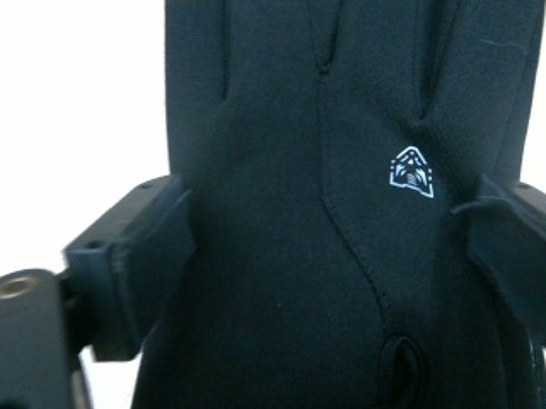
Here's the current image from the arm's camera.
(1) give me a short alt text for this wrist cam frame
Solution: Close-up of dark stitched fabric with a small white logo, between two gripper jaws against a white background.
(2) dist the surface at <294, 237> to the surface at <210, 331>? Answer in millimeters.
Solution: 36 mm
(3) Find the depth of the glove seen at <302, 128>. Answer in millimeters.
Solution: 114 mm
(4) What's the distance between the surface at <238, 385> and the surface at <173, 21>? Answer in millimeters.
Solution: 112 mm
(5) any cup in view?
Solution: No, no cup here.
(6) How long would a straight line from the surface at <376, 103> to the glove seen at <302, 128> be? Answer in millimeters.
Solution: 24 mm
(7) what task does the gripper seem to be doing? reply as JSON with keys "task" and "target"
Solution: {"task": "grasping or handling an item", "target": "dark fabric item"}
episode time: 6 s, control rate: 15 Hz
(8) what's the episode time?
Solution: The episode time is 6 s.
